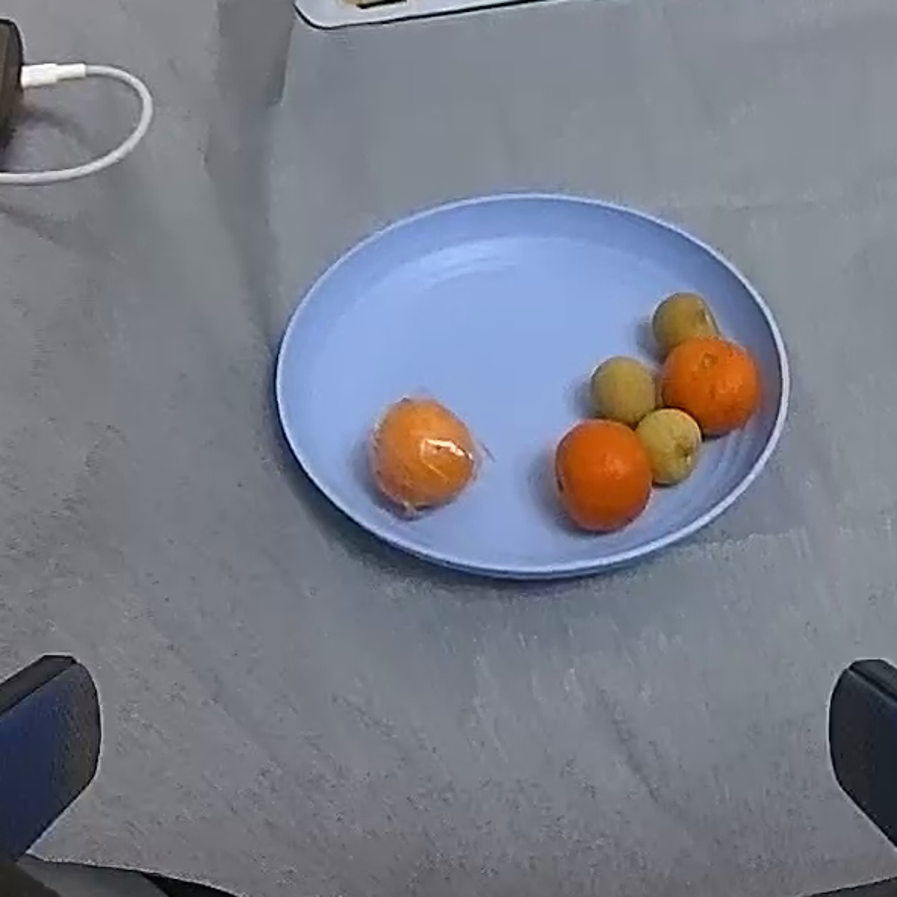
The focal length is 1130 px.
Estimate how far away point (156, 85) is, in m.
0.441
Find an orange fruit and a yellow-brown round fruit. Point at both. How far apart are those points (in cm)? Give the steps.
Orange fruit: pixel (599, 460), depth ≈ 39.2 cm
Yellow-brown round fruit: pixel (667, 433), depth ≈ 41.0 cm
Difference in the image plane ≈ 2.9 cm
Depth difference = 41.0 − 39.2 = 1.8 cm
Distance = √(difference in the image plane² + depth difference²) = √(2.9² + 1.8²) = 3.4 cm
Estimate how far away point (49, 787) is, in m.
0.123
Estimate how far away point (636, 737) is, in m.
0.358
